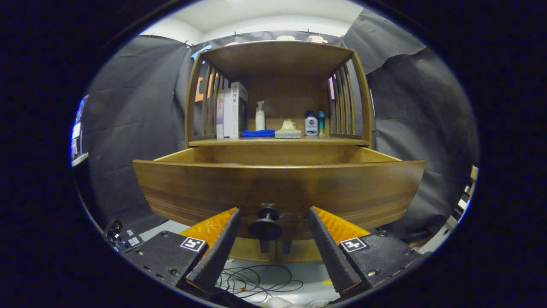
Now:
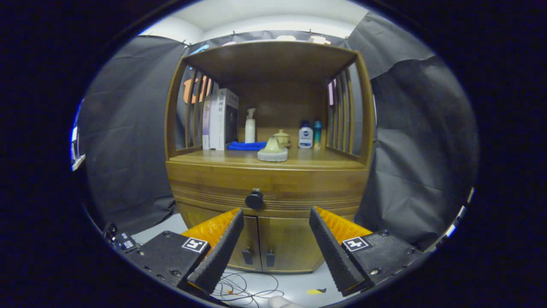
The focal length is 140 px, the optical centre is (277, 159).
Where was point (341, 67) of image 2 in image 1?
[339, 63]
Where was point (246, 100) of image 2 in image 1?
[254, 94]
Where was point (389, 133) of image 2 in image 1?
[387, 123]
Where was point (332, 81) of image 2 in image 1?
[332, 75]
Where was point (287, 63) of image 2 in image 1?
[292, 60]
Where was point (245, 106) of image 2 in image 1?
[254, 99]
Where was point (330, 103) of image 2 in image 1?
[332, 96]
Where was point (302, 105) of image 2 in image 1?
[306, 98]
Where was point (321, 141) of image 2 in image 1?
[325, 129]
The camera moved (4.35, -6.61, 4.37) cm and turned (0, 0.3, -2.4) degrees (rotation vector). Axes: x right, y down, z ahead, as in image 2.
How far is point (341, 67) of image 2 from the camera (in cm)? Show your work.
Same point in image 1: (339, 63)
Lens distortion: too large to triangulate
Depth by eye ≈ 35.5 cm
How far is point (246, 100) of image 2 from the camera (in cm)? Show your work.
Same point in image 1: (254, 94)
Lens distortion: too large to triangulate
Depth by eye ≈ 59.6 cm
